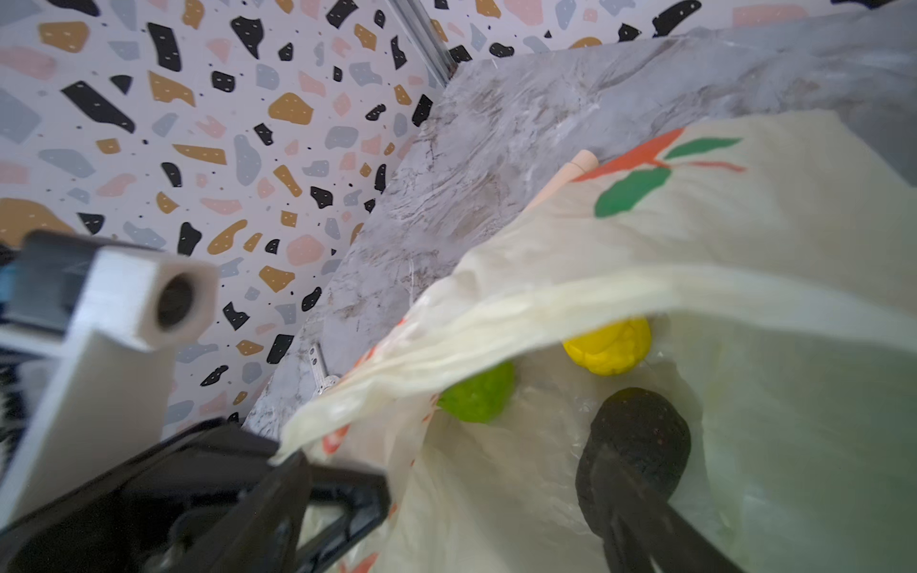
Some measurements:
**Question:** From the camera's angle, does the yellow lemon at x=613, y=349 head right if it's pushed at the green fruit at x=475, y=408?
**Answer:** no

**Question:** Would a block dropped immediately to the image-left of the green fruit at x=475, y=408 crowd the space between the green fruit at x=475, y=408 and the yellow lemon at x=613, y=349?
**Answer:** no

